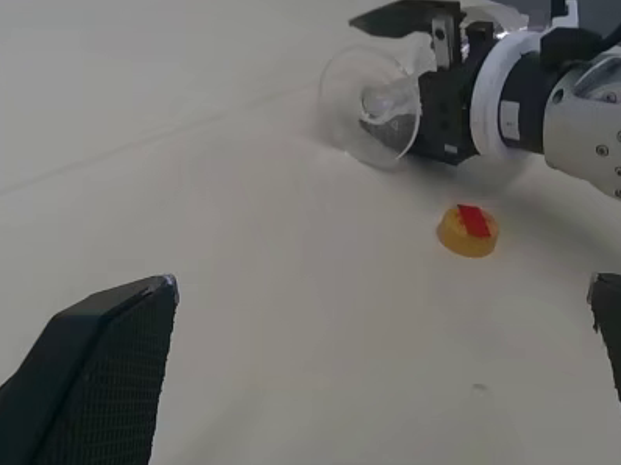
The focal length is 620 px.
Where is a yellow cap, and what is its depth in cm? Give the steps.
Position in the image: (468, 233)
Edge pixels: (442, 218), (495, 245)
Size in pixels = sqrt((495 - 442)**2 + (245 - 218)**2) = 59 px
Actual size ~ 3.1 cm
Depth = focal length * actual size / size in pixels = 620 * 3.1 / 59 = 32.6 cm
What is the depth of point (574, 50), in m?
0.288
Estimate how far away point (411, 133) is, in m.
0.366
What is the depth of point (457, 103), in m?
0.331
